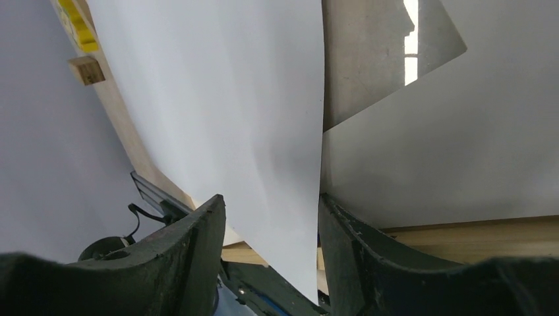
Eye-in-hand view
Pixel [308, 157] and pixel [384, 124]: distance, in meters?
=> Approx. 0.049 m.
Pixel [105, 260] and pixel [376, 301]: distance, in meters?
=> Approx. 0.064 m.
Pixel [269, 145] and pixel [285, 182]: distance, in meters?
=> Approx. 0.025 m.
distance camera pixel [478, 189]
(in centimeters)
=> Approx. 9.2 cm.
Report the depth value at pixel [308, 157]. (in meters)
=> Approx. 0.148 m.
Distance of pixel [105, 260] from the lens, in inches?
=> Approx. 2.7 in.
